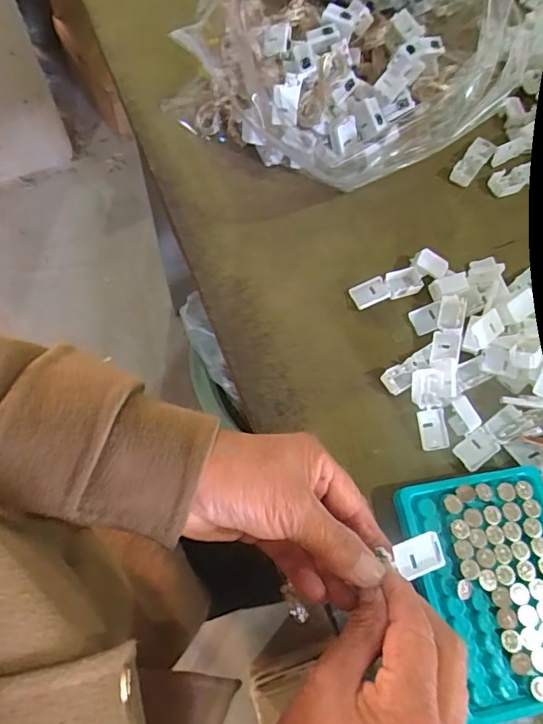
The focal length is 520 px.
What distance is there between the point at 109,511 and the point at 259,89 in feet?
1.055

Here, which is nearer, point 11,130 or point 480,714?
point 480,714

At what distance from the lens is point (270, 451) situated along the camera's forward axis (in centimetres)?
27.3

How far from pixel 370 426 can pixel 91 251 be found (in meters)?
0.994

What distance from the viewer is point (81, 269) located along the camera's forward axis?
117.3cm

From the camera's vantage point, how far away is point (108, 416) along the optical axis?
0.248 metres

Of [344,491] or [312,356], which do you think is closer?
[344,491]

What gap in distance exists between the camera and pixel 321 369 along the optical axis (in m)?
0.366

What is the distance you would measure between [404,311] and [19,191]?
3.668 feet

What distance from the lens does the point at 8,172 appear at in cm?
116.0

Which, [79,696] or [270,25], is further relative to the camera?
[270,25]

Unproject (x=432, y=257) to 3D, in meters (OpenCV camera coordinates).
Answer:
(0.122, -0.079, 0.391)

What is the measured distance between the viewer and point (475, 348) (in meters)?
0.362

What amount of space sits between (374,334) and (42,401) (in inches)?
9.12

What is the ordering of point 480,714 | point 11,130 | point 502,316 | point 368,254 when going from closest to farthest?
point 480,714
point 502,316
point 368,254
point 11,130

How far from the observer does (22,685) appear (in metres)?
0.179

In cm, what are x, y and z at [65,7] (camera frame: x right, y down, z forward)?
(-42.5, -73.0, 106.9)

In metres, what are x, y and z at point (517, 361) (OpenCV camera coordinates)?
(0.165, 0.000, 0.347)

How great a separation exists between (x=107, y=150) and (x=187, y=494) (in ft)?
3.957

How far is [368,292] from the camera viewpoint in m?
0.385

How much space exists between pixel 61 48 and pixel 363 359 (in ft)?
4.057

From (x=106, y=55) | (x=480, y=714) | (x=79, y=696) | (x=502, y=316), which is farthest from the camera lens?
(x=106, y=55)

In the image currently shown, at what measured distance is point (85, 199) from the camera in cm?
121.5
